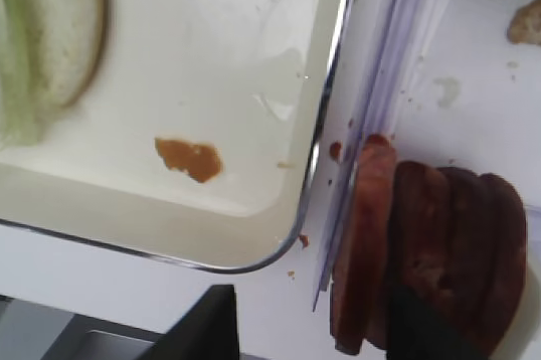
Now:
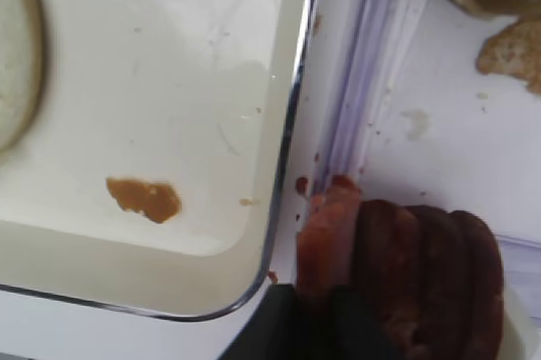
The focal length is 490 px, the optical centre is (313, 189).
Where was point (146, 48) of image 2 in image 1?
[197, 14]
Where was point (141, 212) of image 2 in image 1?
[185, 171]
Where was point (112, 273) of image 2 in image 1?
[156, 226]
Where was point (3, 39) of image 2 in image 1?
[70, 1]
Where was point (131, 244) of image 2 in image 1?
[174, 202]
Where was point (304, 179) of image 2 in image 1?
[337, 144]
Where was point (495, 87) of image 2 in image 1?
[525, 57]
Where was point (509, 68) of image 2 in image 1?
[539, 38]
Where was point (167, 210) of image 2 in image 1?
[209, 170]
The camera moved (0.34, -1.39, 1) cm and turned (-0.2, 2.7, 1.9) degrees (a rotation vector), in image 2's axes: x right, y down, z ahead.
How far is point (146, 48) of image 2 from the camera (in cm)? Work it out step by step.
Match in image 1: (197, 14)
Lens distortion: small
Without the rotation = (197, 14) rotated by (0.2, -2.7, -1.9) degrees = (166, 14)
Shift in y = 14 - 48 = -34 px
Pixels from centre = 14 - 189 = -175 px
Depth = (focal length × move down - pixels from centre × move ahead) / shift = (490 × (-1.39) - (-175) × 1) / (-34) = (-681.1 - (-175)) / (-34) = -506.1 / (-34) = 14.9 cm
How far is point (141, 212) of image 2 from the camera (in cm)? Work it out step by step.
Match in image 1: (185, 171)
Lens distortion: small
Without the rotation = (185, 171) rotated by (0.2, -2.7, -1.9) degrees = (159, 174)
Shift in y = 174 - 212 = -38 px
Pixels from centre = 174 - 189 = -15 px
Depth = (focal length × move down - pixels from centre × move ahead) / shift = (490 × (-1.39) - (-15) × 1) / (-38) = (-681.1 - (-15)) / (-38) = -666.1 / (-38) = 17.5 cm
